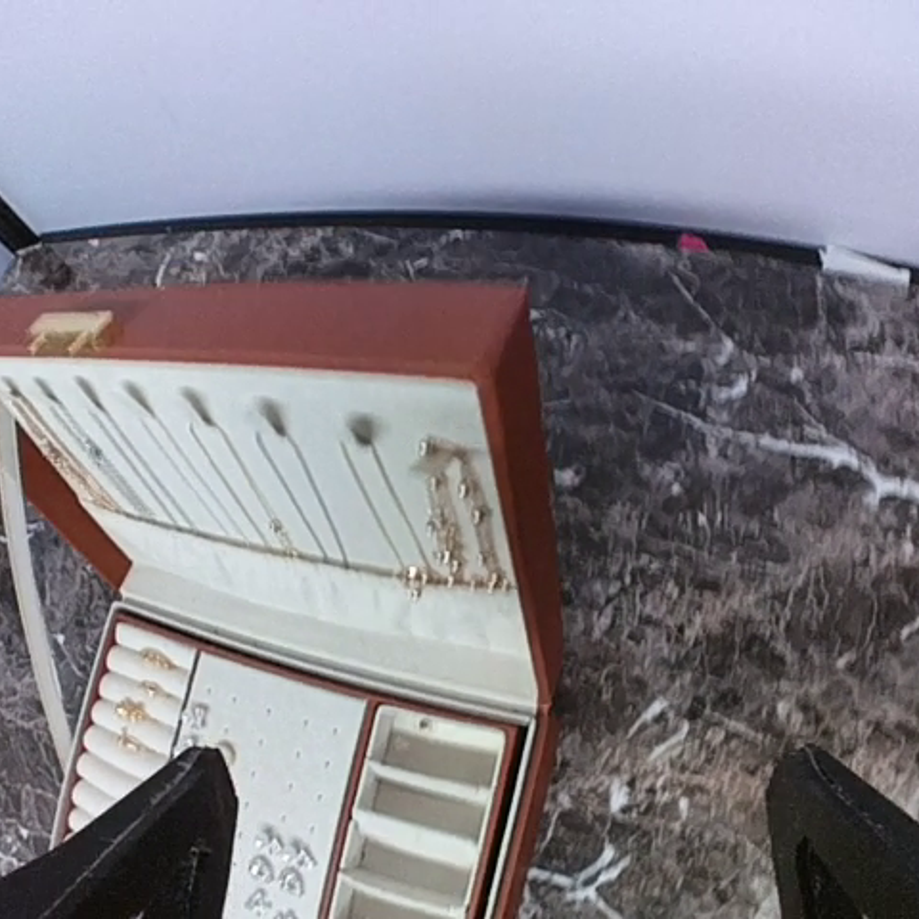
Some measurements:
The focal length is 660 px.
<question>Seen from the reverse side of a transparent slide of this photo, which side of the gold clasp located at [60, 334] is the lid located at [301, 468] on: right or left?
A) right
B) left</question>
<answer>B</answer>
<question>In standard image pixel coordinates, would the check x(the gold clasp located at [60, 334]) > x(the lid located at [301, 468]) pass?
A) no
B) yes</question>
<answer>A</answer>
